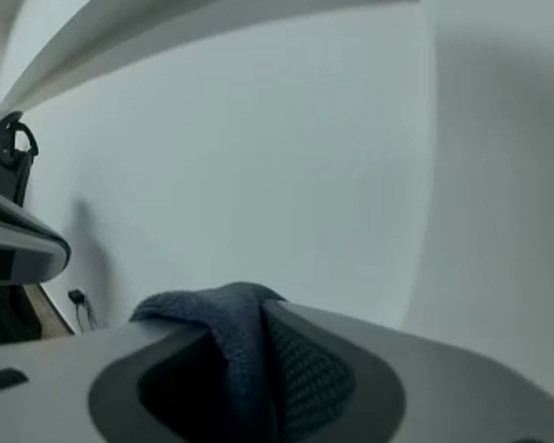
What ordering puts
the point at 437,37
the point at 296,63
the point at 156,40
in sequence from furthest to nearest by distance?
the point at 156,40 > the point at 296,63 > the point at 437,37

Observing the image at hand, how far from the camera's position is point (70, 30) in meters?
0.55

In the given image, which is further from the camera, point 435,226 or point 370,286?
point 370,286

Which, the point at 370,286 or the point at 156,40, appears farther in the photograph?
the point at 156,40

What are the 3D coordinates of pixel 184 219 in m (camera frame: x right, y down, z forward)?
(-0.213, 0.000, 0.561)

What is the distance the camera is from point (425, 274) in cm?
35.3

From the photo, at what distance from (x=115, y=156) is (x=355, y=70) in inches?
28.44

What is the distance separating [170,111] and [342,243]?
1.614ft

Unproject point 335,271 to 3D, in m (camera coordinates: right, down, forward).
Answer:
(0.097, 0.083, 0.416)

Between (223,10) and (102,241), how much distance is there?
0.82 metres

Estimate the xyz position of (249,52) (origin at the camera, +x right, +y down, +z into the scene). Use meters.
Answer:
(-0.049, -0.329, 0.417)

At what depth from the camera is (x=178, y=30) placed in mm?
492

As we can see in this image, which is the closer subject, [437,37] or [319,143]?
[437,37]

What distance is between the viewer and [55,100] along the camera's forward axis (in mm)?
933

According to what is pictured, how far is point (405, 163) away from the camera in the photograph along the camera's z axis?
0.34m

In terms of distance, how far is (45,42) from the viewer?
0.62 m

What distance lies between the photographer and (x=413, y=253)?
35.5cm

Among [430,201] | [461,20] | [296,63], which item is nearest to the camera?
[461,20]

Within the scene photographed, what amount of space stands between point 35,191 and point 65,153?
66.5cm

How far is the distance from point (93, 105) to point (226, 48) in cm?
65.0

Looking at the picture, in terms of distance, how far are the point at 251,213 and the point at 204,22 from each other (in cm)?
45.8

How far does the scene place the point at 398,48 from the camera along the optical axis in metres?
0.31

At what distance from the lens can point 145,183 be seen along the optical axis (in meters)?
0.62
